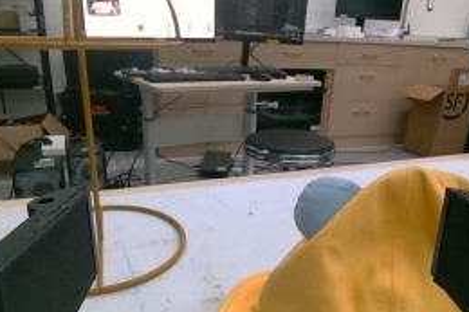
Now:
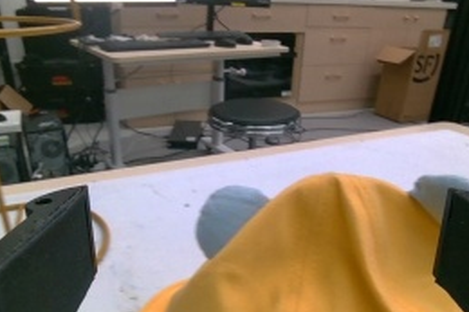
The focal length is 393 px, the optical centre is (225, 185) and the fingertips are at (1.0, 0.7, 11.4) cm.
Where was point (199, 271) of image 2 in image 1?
[301, 247]
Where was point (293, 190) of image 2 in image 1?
[382, 180]
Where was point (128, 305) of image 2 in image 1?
[213, 292]
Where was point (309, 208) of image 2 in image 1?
[397, 196]
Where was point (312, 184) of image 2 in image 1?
[400, 175]
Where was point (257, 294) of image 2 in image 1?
[353, 268]
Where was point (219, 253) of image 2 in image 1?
[319, 231]
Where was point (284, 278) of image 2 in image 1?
[376, 256]
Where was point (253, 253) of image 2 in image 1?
[350, 231]
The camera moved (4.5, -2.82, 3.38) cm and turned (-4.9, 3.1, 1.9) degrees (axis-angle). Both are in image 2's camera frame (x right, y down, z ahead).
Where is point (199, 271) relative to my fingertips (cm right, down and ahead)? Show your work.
In image 1: (301, 247)
Lens distortion: small
With the camera's turn undone = (301, 247) rotated by (4.9, -3.1, -1.9) degrees = (280, 210)
Parallax in x = 280 - 199 = 81 px
Pixels from centre = 280 - 225 = 55 px
Depth = (focal length · move right - pixels from centre · move ahead) / parallax = (393 · 4.5 - 55 · 3.38) / 81 = (1768.5 - 185.9) / 81 = 1582.6 / 81 = 19.5 cm
Right of the camera = (x - centre x) · depth / focal length = (199 - 225) · 19.5 / 393 = -1.3 cm
Down from the camera = (y - centre y) · depth / focal length = (271 - 185) · 19.5 / 393 = 4.3 cm
Offset = (right, down, depth) - fingertips = (-1.3, 4.3, 19.5) - (1.0, 0.7, 11.4) = (-2.3, 3.6, 8.1) cm
If I closed now, would that point be between the fingertips? no
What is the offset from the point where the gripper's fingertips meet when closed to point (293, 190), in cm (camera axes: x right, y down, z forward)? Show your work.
In image 1: (382, 180)
Lens distortion: small
With the camera's turn undone = (382, 180) rotated by (4.9, -3.1, -1.9) degrees = (358, 142)
Parallax in x = 358 - 293 = 65 px
Pixels from centre = 358 - 225 = 133 px
Depth = (focal length · move right - pixels from centre · move ahead) / parallax = (393 · 4.5 - 133 · 3.38) / 65 = (1768.5 - 449.54) / 65 = 1318.96 / 65 = 20.3 cm
Right of the camera = (x - centre x) · depth / focal length = (293 - 225) · 20.3 / 393 = 3.5 cm
Down from the camera = (y - centre y) · depth / focal length = (190 - 185) · 20.3 / 393 = 0.3 cm
Offset = (right, down, depth) - fingertips = (3.5, 0.3, 20.3) - (1.0, 0.7, 11.4) = (2.5, -0.4, 8.9) cm
If I closed now, would that point be between the fingertips? no
